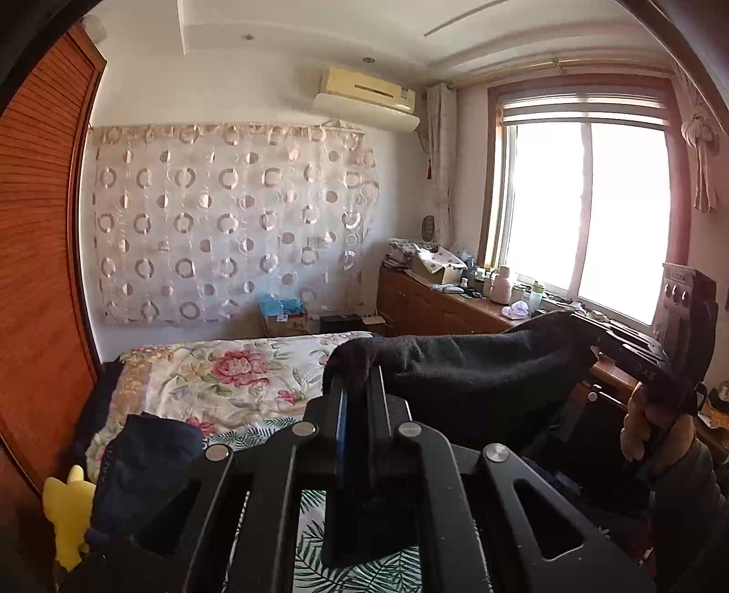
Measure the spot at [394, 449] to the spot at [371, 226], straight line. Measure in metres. 2.332 m
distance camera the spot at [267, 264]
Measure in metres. 2.009 m
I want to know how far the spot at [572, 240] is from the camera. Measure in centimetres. 141.0 cm
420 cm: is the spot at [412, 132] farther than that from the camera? No
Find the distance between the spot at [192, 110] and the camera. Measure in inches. 54.4 in
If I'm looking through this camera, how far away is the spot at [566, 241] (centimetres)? 145.4 cm
